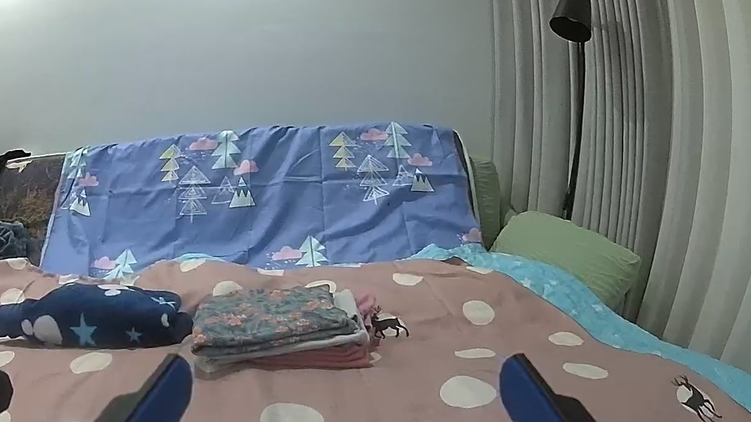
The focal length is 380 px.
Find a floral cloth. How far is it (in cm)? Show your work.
Position in the image: (242, 323)
Edge pixels: (193, 331), (334, 305)
Span in the image = √((334 − 193)² + (331 − 305)²) = 143 px
True span ≈ 20.6 cm
Distance = focal length × true span ÷ span in the image = 380 × 20.6 ÷ 143 = 54.7 cm
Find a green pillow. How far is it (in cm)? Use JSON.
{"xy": [607, 266], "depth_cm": 76.9}
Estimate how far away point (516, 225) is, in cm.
119.6
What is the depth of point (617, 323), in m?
0.64
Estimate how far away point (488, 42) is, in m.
1.41
